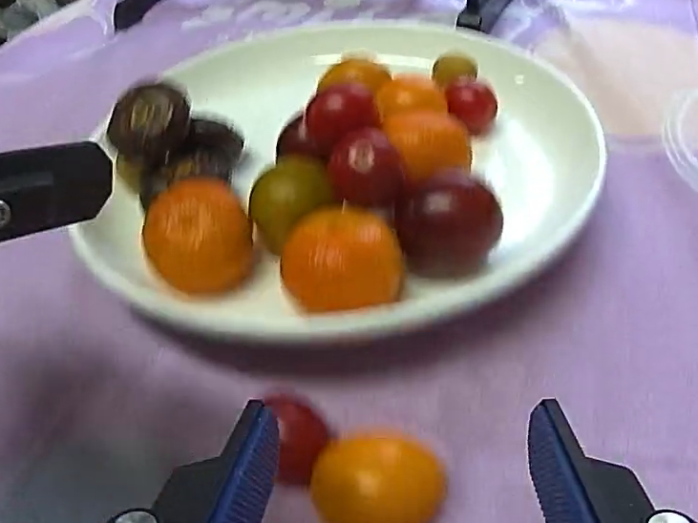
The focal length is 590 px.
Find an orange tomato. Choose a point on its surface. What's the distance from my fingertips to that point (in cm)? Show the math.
Where the fingertips would meet: pixel (410, 426), depth ≈ 12.9 cm
Orange tomato: pixel (378, 487), depth ≈ 15.1 cm
Forward = object depth - fingertip depth = 15.1 - 12.9 = 2.2 cm
Right of the fingertips ≈ -0.8 cm
Down from the fingertips ≈ 2.4 cm
Straight-line distance = √(forward² + right² + down²) = √(2.2² + (-0.8)² + 2.4²) = 3.4 cm
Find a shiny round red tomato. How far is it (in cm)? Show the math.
Location: (367, 172)
Edge pixels: (327, 167), (404, 167)
Apparent size = 404 - 327 = 77 px
Physical size ≈ 2.9 cm
Depth = focal length × physical size / apparent size = 590 × 2.9 / 77 = 22.2 cm
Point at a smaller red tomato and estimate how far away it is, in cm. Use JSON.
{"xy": [474, 103], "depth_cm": 29.3}
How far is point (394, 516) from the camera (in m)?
0.15
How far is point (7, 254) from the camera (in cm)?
26.3
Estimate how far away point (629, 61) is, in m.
0.36
